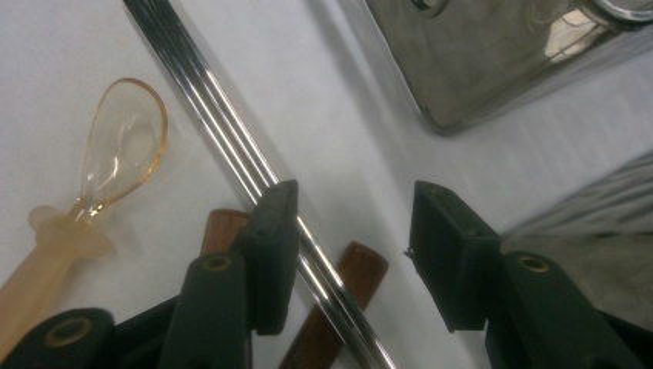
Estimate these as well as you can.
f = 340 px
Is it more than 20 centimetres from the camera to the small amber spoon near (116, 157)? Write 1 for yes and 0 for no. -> 0
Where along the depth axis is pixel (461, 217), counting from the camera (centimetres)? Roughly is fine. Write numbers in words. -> eight centimetres
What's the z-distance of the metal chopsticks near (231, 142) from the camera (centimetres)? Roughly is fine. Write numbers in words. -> thirteen centimetres
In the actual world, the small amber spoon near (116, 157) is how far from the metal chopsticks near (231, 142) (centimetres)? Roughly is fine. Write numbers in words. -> four centimetres
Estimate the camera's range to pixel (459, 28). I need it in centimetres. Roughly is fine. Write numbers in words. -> nine centimetres
